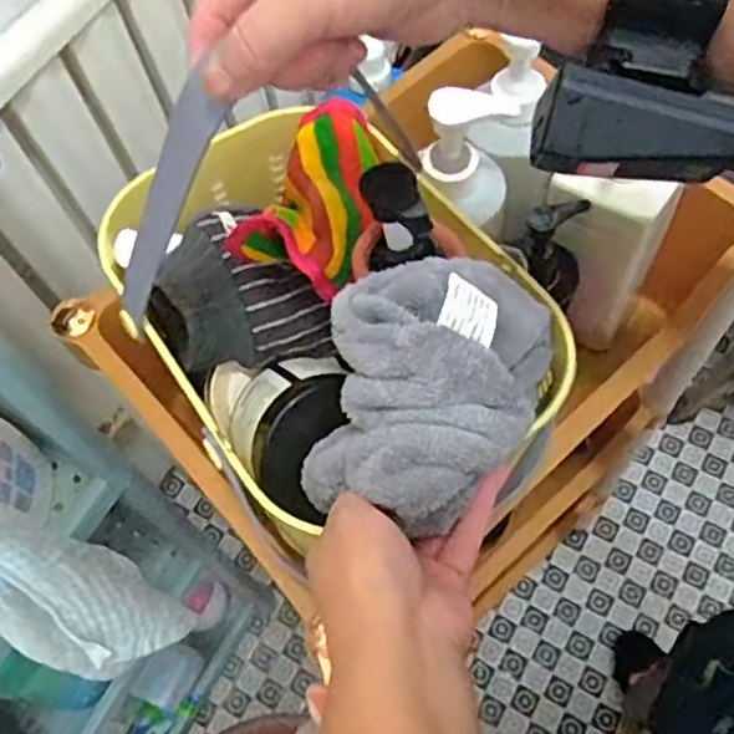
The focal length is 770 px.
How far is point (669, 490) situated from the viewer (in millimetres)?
572

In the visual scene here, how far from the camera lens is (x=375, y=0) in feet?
0.82

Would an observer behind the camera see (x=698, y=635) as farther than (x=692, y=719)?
Yes

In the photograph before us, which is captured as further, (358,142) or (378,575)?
(358,142)

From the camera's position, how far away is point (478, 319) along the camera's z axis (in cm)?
35.0

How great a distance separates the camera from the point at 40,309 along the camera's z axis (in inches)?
33.12

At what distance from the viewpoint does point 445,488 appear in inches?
12.58

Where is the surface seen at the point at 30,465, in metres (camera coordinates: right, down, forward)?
(-0.298, 0.088, 0.682)

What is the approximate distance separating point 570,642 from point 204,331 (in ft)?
1.06

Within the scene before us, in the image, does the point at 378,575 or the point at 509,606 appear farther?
the point at 509,606

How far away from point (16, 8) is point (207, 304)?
450 mm

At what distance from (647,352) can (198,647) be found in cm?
87.8

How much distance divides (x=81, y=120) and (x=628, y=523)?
0.64 metres

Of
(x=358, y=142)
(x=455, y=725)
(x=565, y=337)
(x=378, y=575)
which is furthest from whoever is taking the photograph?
(x=358, y=142)

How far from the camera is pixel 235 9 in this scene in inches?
10.99

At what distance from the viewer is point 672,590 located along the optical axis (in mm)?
536

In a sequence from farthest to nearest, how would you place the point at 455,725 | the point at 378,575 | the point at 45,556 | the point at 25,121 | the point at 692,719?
the point at 25,121, the point at 45,556, the point at 692,719, the point at 378,575, the point at 455,725

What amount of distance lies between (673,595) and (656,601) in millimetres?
13

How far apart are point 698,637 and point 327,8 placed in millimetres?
371

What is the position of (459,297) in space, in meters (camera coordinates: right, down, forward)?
(0.042, -0.031, 0.346)

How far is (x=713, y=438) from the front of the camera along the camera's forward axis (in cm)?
131.1

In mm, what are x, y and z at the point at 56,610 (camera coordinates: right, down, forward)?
(-216, 170, 537)

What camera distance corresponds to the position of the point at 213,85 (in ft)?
0.90
